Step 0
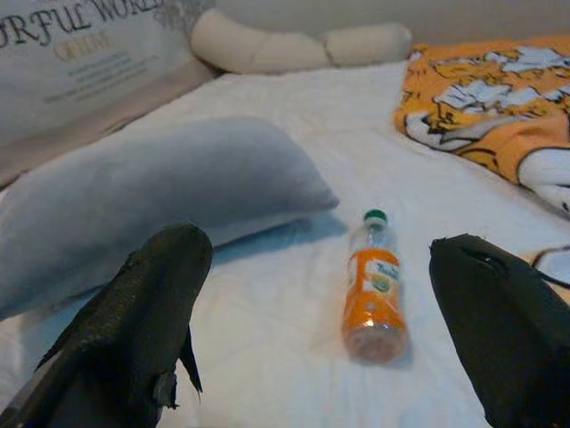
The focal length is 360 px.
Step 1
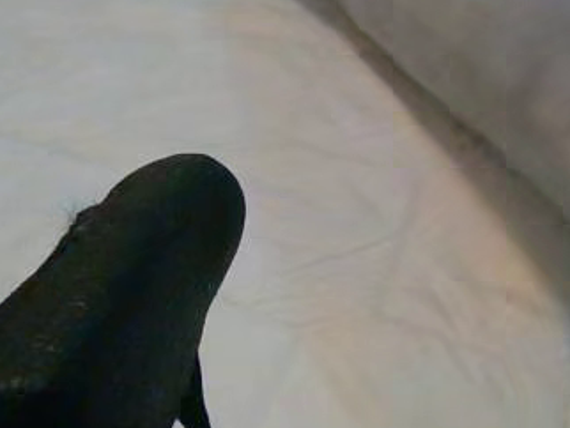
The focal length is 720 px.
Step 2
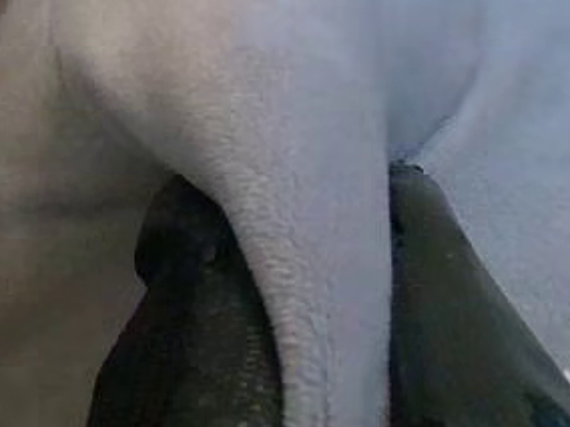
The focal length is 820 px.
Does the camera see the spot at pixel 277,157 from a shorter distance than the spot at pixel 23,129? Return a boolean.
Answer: True
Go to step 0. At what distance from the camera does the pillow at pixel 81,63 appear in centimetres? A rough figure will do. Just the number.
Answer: 93
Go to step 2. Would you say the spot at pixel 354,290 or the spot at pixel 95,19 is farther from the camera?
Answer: spot at pixel 95,19
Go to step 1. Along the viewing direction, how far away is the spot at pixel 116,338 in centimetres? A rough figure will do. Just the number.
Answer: 7
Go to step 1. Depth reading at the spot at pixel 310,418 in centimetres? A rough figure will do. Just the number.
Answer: 30
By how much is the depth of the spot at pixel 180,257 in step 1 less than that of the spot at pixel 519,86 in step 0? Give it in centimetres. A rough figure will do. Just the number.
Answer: 70
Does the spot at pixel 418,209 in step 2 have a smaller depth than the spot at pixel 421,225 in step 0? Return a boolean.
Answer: True
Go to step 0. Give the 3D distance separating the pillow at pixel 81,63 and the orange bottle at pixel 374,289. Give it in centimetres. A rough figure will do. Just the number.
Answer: 97
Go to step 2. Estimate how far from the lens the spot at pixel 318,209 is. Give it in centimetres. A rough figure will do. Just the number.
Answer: 6
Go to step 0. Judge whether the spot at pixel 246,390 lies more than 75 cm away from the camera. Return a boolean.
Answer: False
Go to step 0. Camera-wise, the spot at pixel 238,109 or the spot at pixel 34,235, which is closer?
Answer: spot at pixel 34,235
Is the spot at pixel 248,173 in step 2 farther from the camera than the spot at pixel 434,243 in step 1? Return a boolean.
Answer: False
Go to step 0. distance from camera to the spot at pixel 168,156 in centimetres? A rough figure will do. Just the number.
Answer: 41
